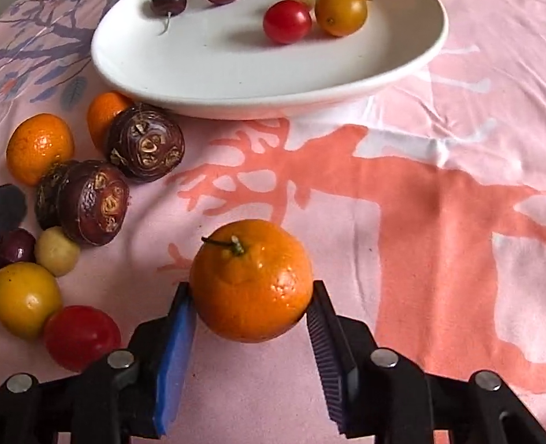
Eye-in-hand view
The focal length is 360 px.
Which is further off, the surface at (180,54) or the surface at (93,380)?
The surface at (180,54).
I want to know how far the surface at (315,411) is from the camera. (Unit: inches) No need to be exact. Don't use digits.
Five inches.
What's the spatial distance between the surface at (315,411) and the surface at (180,54) (inches)? No need to be exact. Don't use digits.
Nine inches.
The surface at (122,314) vs the surface at (128,406): is the first one nearer the camera?
No.
How far away does the surface at (282,346) sit from the point where this was shot (inches)? No need to be exact. Don't use digits.
Five inches.
Say how far the surface at (153,293) is from the surface at (128,406). (Unit: inches) No need to be exact. Don't use digits.
Three inches.
